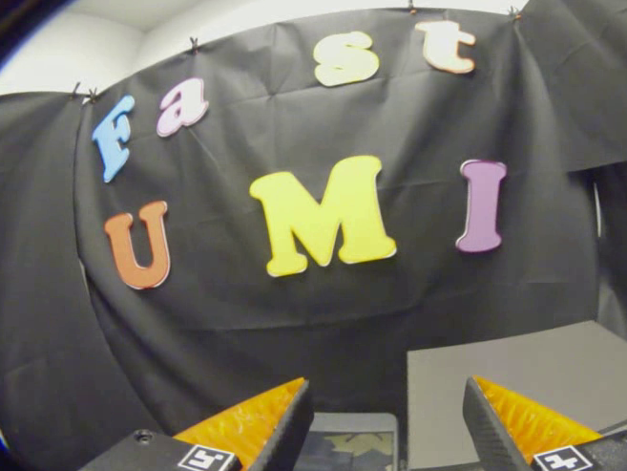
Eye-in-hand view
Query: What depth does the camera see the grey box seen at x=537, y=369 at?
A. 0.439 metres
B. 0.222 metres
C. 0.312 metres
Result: C
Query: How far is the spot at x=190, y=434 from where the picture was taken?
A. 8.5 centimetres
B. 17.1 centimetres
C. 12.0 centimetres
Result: A
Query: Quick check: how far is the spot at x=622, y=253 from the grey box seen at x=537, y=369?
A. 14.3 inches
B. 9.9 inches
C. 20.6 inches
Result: C
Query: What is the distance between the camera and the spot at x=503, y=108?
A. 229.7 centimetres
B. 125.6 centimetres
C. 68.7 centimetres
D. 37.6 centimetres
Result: C
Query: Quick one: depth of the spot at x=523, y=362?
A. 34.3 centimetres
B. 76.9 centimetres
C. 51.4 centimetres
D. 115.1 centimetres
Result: A
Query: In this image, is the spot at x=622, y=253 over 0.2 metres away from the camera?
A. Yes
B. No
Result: A
